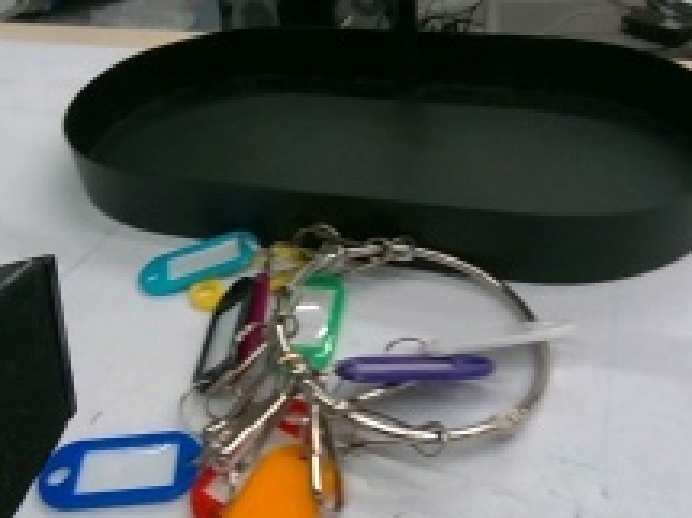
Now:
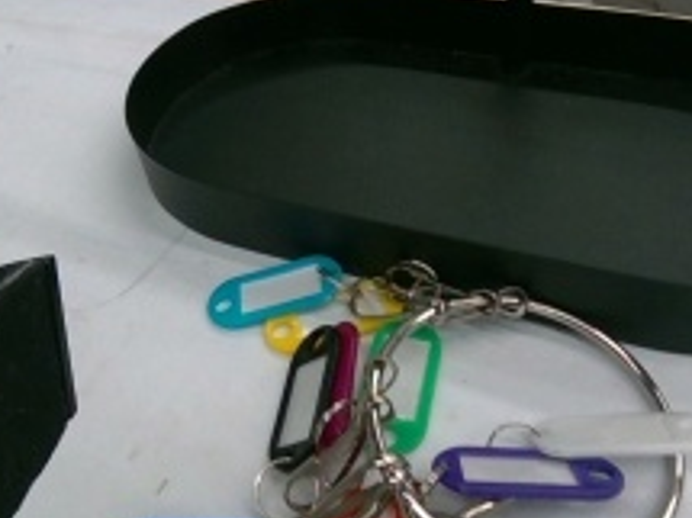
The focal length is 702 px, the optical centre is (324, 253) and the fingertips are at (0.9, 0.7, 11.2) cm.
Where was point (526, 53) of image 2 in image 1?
[418, 76]
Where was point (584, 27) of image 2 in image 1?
[464, 51]
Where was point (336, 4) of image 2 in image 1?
[253, 45]
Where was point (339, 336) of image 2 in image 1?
[254, 284]
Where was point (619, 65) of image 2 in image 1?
[497, 81]
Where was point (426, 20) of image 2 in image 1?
[330, 55]
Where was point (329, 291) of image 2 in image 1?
[247, 255]
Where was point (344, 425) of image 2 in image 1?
[255, 345]
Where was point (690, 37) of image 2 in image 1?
[553, 52]
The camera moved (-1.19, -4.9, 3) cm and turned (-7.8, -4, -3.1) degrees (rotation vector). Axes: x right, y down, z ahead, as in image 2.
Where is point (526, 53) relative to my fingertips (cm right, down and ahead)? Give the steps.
Same point in image 1: (418, 76)
Lens distortion: small
Corrected for the turn = (418, 76) rotated by (7.8, 4, 3.1) degrees = (487, -26)
Parallax in y = -26 - 53 = -79 px
Pixels from centre = -26 - 253 = -279 px
Depth = (focal length * move down - pixels from centre * move ahead) / parallax = (702 * (-4.9) - (-279) * 3) / (-79) = (-3439.8 - (-837)) / (-79) = -2602.8 / (-79) = 32.9 cm
Right of the camera = (x - centre x) * depth / focal length = (526 - 324) * 32.9 / 702 = 9.5 cm
Down from the camera = (y - centre y) * depth / focal length = (53 - 253) * 32.9 / 702 = -9.4 cm
From the fingertips = (right, down, depth) - fingertips = (9.5, -9.4, 32.9) - (0.9, 0.7, 11.2) = (8.6, -10.1, 21.7) cm
Between the fingers? no
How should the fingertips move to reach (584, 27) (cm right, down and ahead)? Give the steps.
Same point in image 1: (464, 51)
Lens distortion: small
Corrected for the turn = (464, 51) rotated by (7.8, 4, 3.1) degrees = (539, -52)
Parallax in y = -52 - 27 = -79 px
Pixels from centre = -52 - 253 = -305 px
Depth = (focal length * move down - pixels from centre * move ahead) / parallax = (702 * (-4.9) - (-305) * 3) / (-79) = (-3439.8 - (-915)) / (-79) = -2524.8 / (-79) = 32.0 cm
Right of the camera = (x - centre x) * depth / focal length = (584 - 324) * 32.0 / 702 = 11.9 cm
Down from the camera = (y - centre y) * depth / focal length = (27 - 253) * 32.0 / 702 = -10.3 cm
From the fingertips = (right, down, depth) - fingertips = (11.9, -10.3, 32.0) - (0.9, 0.7, 11.2) = (11.0, -11.0, 20.8) cm
Between the fingers? no
